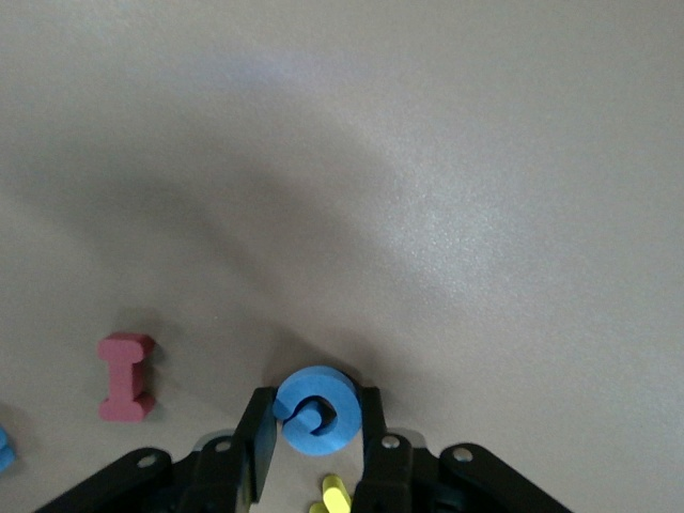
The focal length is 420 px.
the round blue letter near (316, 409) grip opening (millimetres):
30
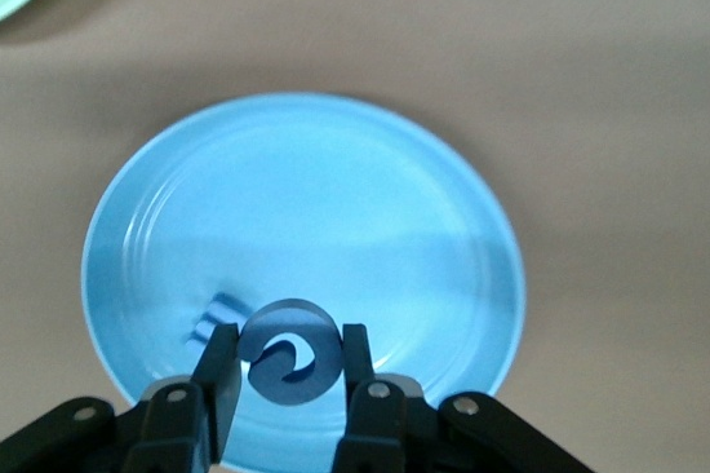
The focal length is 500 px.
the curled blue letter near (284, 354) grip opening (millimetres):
31
